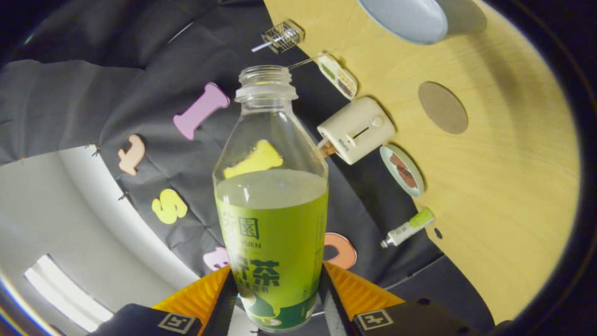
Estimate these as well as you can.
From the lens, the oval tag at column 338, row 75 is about 59.0 centimetres away.
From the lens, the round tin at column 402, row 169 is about 65.5 centimetres away.
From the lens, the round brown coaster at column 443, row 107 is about 29.9 centimetres away.
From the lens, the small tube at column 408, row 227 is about 68.6 centimetres away.
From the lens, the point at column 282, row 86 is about 9.6 centimetres away.
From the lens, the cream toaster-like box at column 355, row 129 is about 54.4 centimetres away.
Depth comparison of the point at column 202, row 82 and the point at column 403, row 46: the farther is the point at column 202, row 82.
